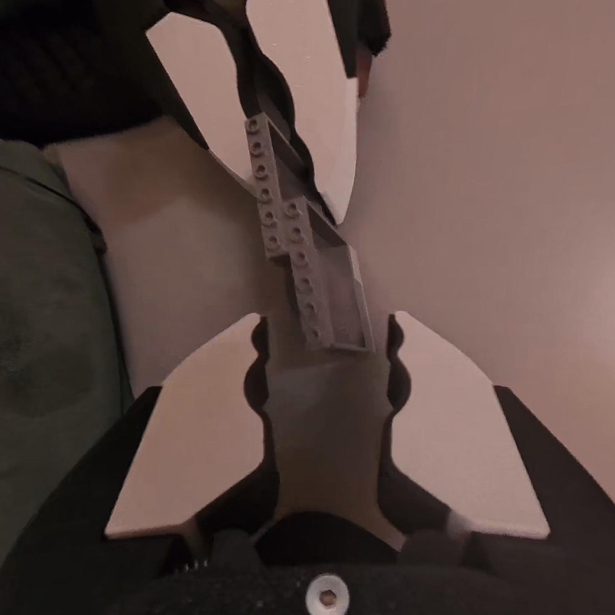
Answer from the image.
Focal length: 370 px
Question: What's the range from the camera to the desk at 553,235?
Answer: 0.156 m

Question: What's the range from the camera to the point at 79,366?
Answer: 0.201 m

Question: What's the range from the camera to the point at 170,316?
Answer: 0.224 m

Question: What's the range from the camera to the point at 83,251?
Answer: 0.223 m

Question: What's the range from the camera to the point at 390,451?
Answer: 0.072 m

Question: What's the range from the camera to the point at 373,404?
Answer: 0.174 m

